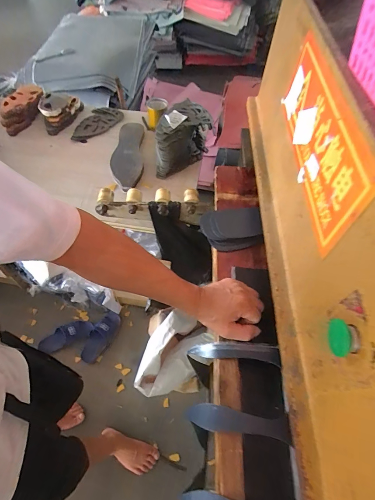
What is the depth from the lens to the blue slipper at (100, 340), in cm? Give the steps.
Edge pixels: (114, 312), (86, 363)
Real size across the view ≈ 28.0 cm
Size in the image = √((114 − 86)² + (363 − 312)²) = 58 px
Focal length ≈ 290 px
Distance from the camera = focal length × real size ÷ size in the image = 290 × 28.0 ÷ 58 = 140.0 cm
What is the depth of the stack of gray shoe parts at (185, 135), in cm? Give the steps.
Edge pixels: (184, 100), (184, 168)
Real size across the view ≈ 22.4 cm
Size in the image = 168 − 100 = 68 px
Distance from the camera = focal length × real size ÷ size in the image = 290 × 22.4 ÷ 68 = 95.5 cm
